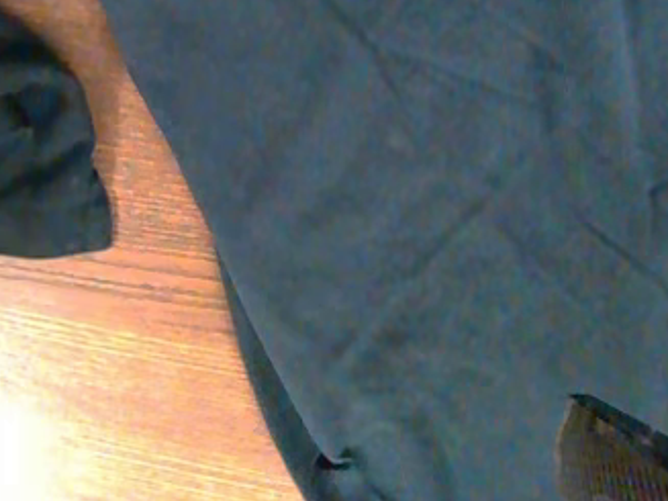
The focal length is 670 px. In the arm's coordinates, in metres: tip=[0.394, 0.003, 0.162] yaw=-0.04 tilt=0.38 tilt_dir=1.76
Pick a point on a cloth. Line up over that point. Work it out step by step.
Cloth: pixel (507, 48)
Spot straight below the gripper: (277, 249)
Gap right in the image ≈ 0.086 m
Gap up in the image ≈ 0.077 m
Image right, in the arm's axes = (cos(yaw), sin(yaw)) = (cos(-0.04), sin(-0.04)) = (0.999, -0.040)
Image up, in the arm's axes = (-sin(yaw), cos(yaw)) = (0.040, 0.999)
Move = gap right × image right + gap up × image up = 0.086 × (0.999, -0.040) + 0.077 × (0.040, 0.999) = (0.089, 0.073) m
Target = tip + move = (0.394, 0.003) + (0.089, 0.073) = (0.483, 0.076) m
Length of the move = √(0.089² + 0.073²) = 0.115 m
Lined up before the move (within 0.02 m)? 0.115 ≥ 0.02, so no
